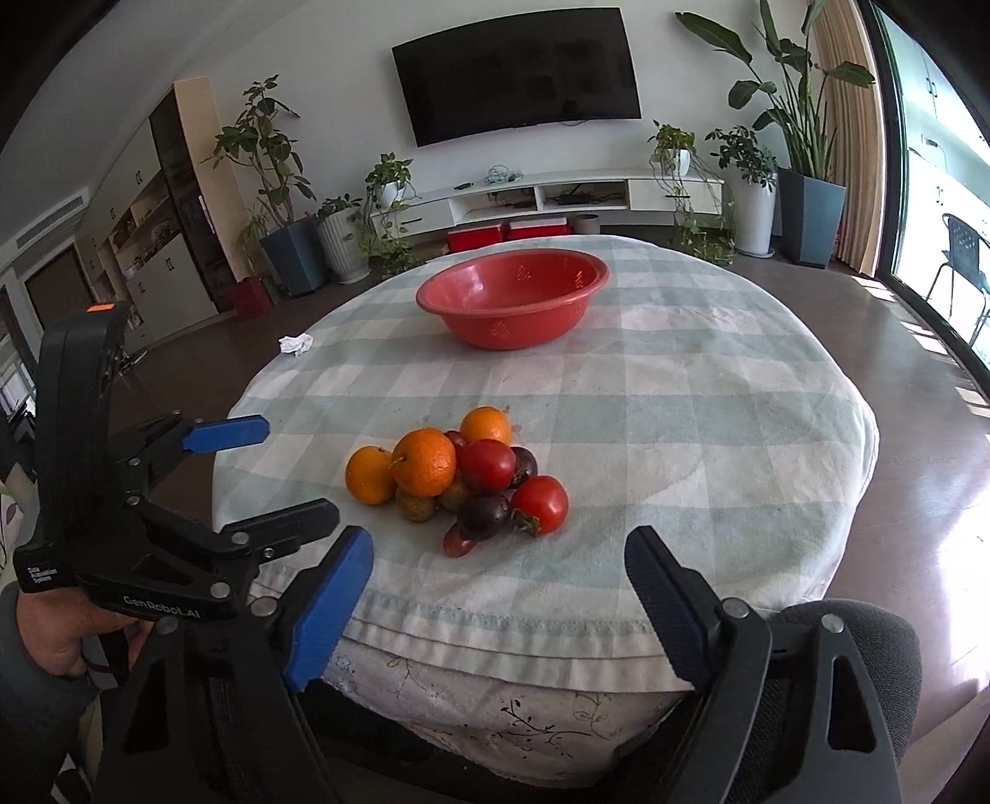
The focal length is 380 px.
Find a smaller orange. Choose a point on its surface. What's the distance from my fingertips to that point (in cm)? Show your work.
Where the fingertips would meet: pixel (499, 534), depth ≈ 12.9 cm
Smaller orange: pixel (486, 422), depth ≈ 24.5 cm
Forward = object depth − fingertip depth = 24.5 − 12.9 = 11.6 cm
Right of the fingertips ≈ -0.7 cm
Down from the fingertips ≈ -4.1 cm
Distance = √(forward² + right² + down²) = √(11.6² + (-0.7)² + (-4.1)²) = 12.3 cm
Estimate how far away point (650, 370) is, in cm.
30.1
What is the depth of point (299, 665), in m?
0.060
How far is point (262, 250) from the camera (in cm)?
233.5
